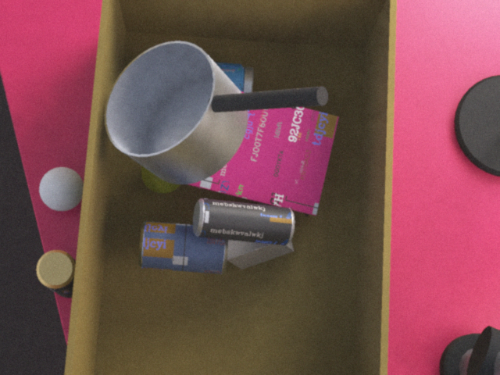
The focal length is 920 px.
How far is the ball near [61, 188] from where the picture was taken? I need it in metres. 1.35
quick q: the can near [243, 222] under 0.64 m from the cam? no
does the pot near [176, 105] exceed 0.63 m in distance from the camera yes
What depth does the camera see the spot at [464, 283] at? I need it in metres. 1.41
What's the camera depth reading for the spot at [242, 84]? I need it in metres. 1.37
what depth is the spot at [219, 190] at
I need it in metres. 1.31
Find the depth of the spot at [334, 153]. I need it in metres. 1.44
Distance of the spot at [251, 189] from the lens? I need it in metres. 1.32
